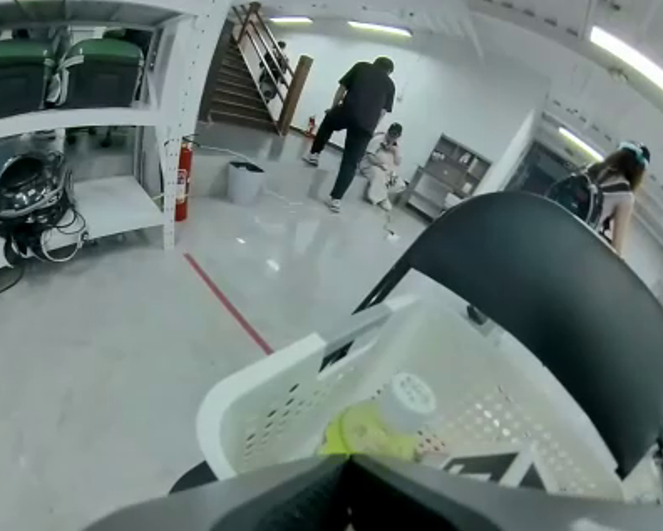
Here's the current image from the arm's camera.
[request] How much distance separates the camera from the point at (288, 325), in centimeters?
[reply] Roughly 100.3 cm.
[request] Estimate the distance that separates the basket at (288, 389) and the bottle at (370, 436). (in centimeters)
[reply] Just about 5.5 cm.
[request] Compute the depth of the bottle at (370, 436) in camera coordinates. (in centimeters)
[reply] Around 11.9 cm.
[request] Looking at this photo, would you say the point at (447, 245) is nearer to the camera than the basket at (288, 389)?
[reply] no
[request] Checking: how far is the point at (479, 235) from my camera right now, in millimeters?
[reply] Estimated at 297 mm.
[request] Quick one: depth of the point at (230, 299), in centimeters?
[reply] Its depth is about 101.3 cm.
